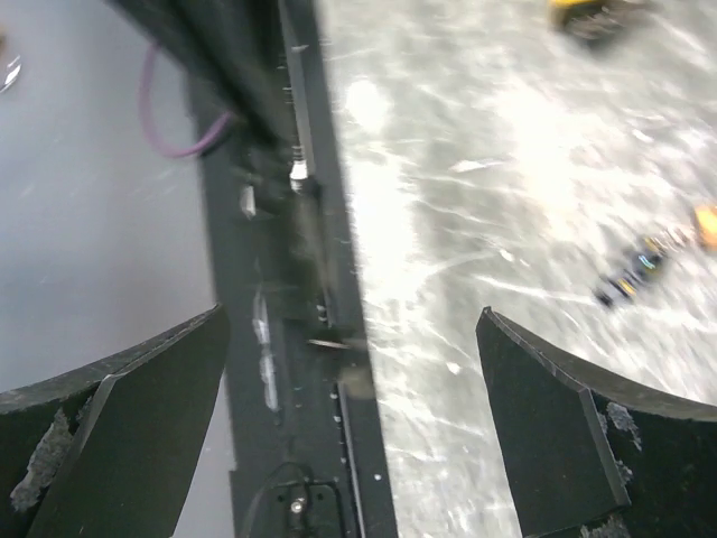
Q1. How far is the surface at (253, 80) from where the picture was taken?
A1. It's about 6.9 in away.

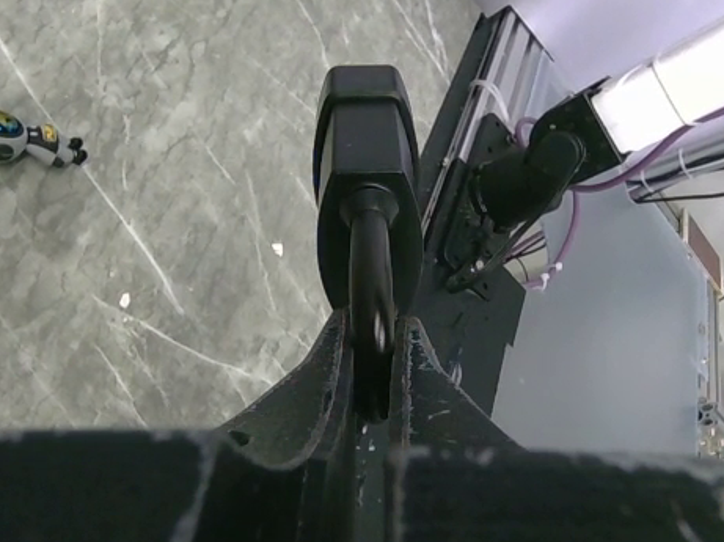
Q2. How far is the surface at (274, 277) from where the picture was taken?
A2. It's about 15.9 in away.

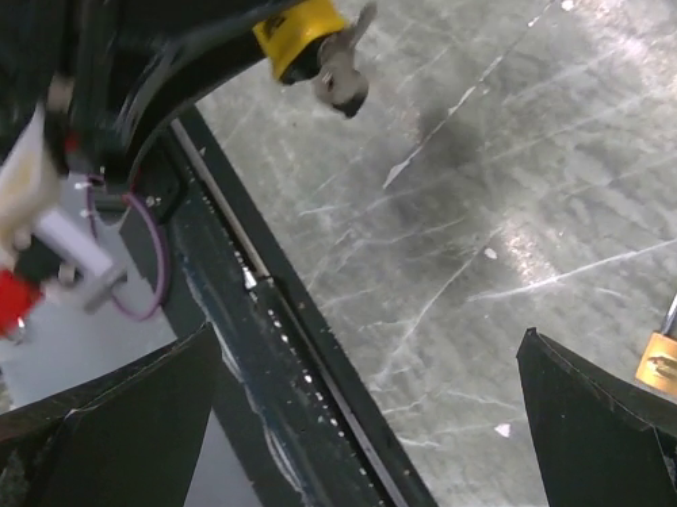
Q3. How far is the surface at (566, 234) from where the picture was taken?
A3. It's about 11.2 in away.

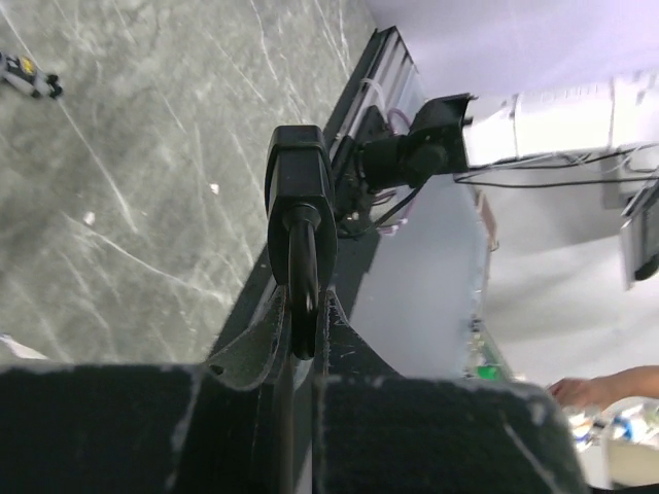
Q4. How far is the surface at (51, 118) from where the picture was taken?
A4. It's about 9.8 in away.

